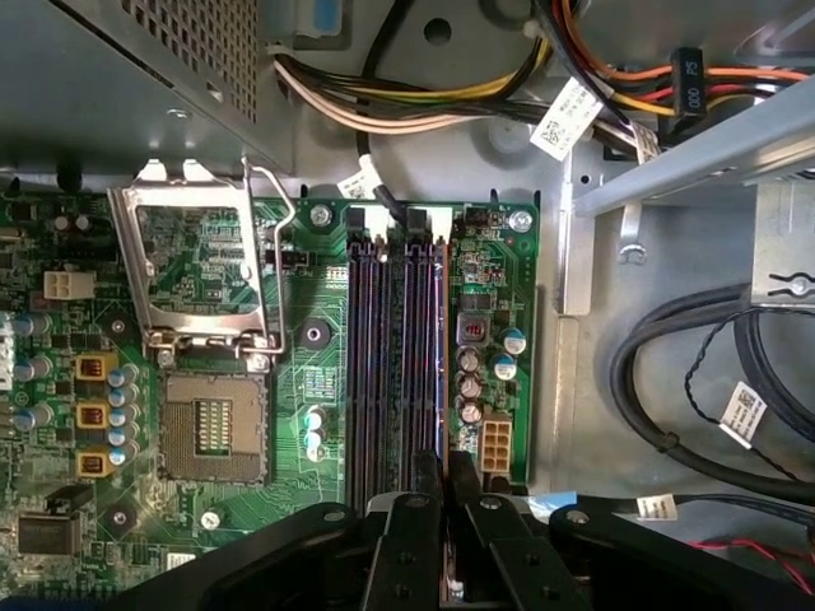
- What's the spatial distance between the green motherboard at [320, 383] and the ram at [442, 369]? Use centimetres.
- 4.7 centimetres
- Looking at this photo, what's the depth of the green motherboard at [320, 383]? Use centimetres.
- 18.9 centimetres
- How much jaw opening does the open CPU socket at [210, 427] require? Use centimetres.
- 4.0 centimetres
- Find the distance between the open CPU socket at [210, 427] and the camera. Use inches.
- 7.5 inches
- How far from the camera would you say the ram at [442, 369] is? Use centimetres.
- 17.4 centimetres
